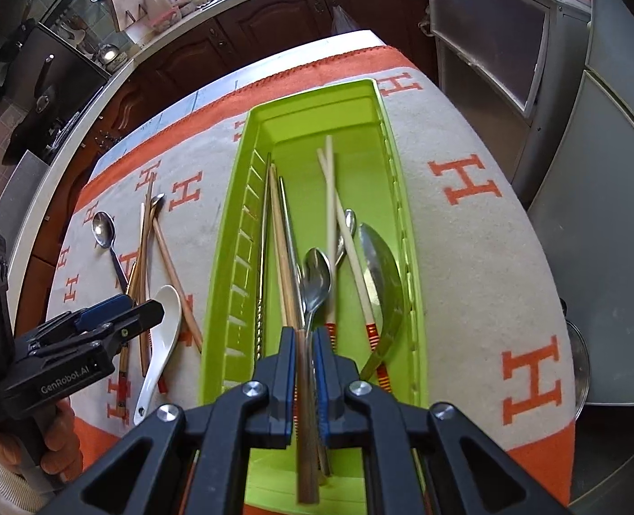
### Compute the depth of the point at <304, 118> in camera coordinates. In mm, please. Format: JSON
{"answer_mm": 234}

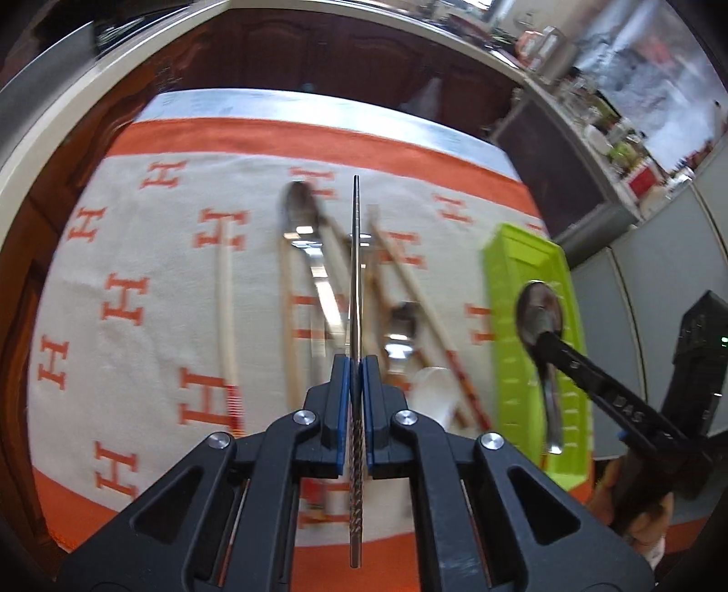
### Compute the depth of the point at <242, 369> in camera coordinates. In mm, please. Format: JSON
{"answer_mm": 192}

